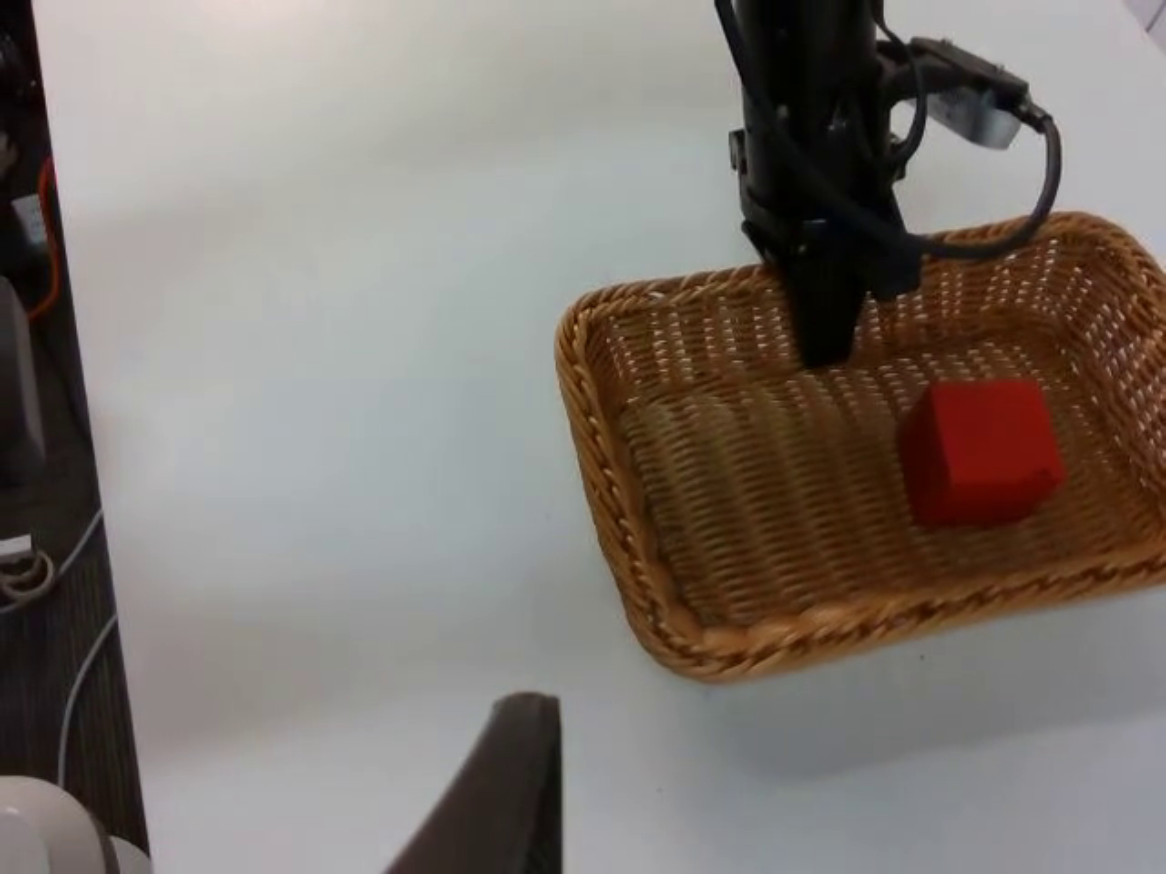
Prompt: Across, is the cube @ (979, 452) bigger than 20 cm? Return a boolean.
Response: False

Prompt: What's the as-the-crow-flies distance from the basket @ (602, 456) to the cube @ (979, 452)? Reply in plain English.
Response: I get 16.1 cm.

